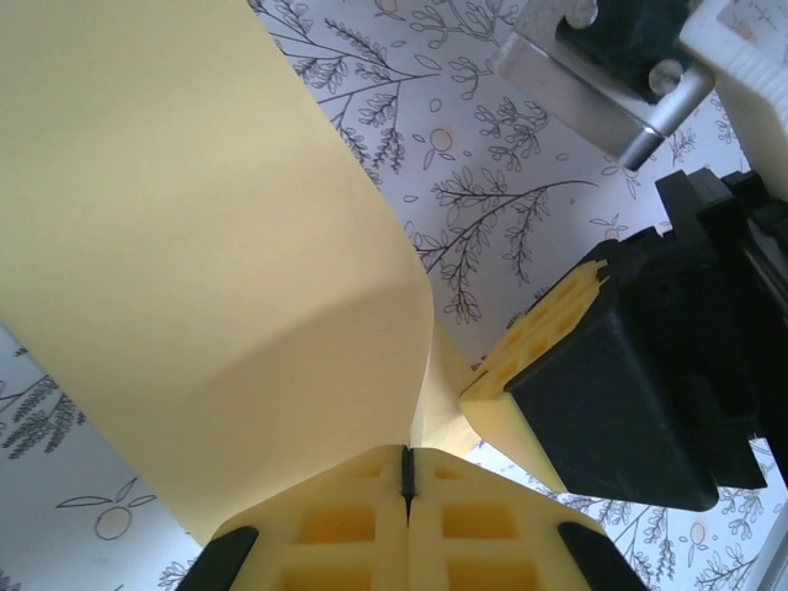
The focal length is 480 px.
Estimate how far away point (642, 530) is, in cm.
19.7
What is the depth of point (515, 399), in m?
0.124
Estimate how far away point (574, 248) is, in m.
0.201
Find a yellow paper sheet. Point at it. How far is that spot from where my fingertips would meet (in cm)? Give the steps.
Where the fingertips would meet: pixel (407, 471), depth ≈ 9.4 cm
Yellow paper sheet: pixel (214, 282), depth ≈ 14.3 cm
Ahead = object depth - fingertip depth = 14.3 - 9.4 = 4.9 cm
Right of the fingertips ≈ -5.6 cm
Down from the fingertips ≈ -3.8 cm
Distance = sqrt(ahead^2 + right^2 + down^2) = sqrt(4.9^2 + (-5.6)^2 + (-3.8)^2) = 8.4 cm
